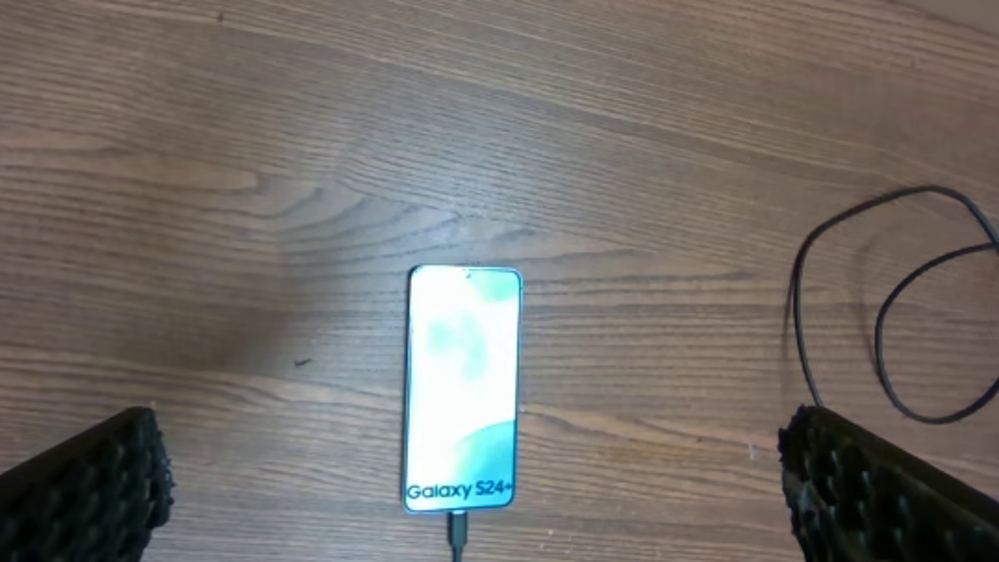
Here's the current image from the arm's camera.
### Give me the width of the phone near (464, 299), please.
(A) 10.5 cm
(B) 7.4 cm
(B)

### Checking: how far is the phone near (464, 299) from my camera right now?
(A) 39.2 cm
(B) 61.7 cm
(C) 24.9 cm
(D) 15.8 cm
(A)

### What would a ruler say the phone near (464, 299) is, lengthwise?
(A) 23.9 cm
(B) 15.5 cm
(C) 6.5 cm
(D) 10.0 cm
(B)

